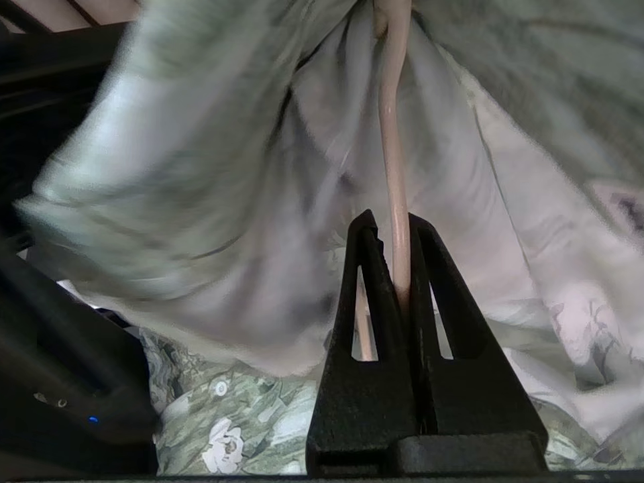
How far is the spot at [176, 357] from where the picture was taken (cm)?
41.6cm.
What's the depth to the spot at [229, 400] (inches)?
14.5in.
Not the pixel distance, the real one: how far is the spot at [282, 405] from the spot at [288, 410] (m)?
0.008m.
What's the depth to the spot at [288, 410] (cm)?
33.3cm.
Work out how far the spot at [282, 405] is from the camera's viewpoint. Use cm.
33.9cm.
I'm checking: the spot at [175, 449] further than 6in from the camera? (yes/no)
Yes.
